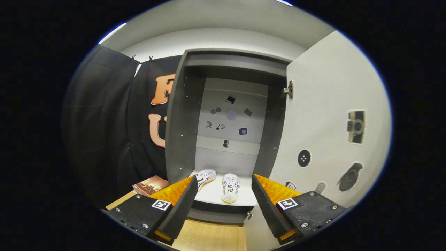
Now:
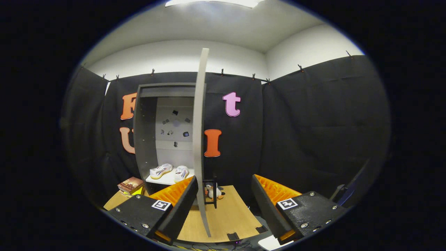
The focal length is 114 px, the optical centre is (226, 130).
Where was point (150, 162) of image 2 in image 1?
[184, 163]
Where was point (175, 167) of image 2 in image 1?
[221, 174]
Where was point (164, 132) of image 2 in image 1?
[211, 126]
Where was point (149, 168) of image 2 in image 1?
[183, 174]
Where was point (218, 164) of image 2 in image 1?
hidden
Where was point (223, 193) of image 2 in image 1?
hidden
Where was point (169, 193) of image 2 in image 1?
on the gripper
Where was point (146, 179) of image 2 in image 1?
hidden
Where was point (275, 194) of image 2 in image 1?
on the gripper
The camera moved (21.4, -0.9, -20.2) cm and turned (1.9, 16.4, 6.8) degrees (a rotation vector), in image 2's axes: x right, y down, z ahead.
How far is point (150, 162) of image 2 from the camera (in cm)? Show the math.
Same point in image 1: (184, 163)
Lens distortion: too large to triangulate
Depth by eye ≈ 59.5 cm
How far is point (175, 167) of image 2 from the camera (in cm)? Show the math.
Same point in image 1: (221, 174)
Lens distortion: too large to triangulate
Depth by eye ≈ 76.6 cm
